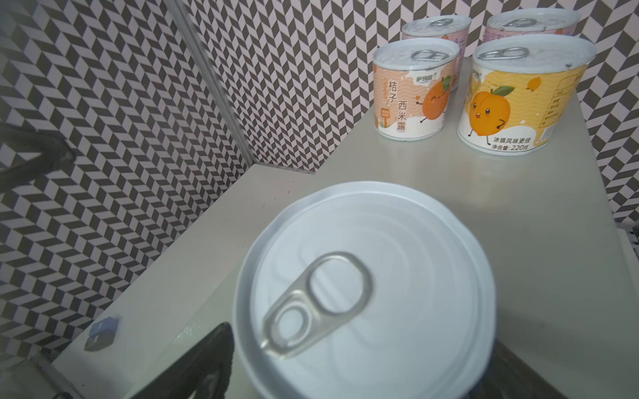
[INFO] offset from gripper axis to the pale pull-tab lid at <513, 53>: right: 5.0 in; up: 4.4 in
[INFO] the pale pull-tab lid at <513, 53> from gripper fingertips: 8.4 in
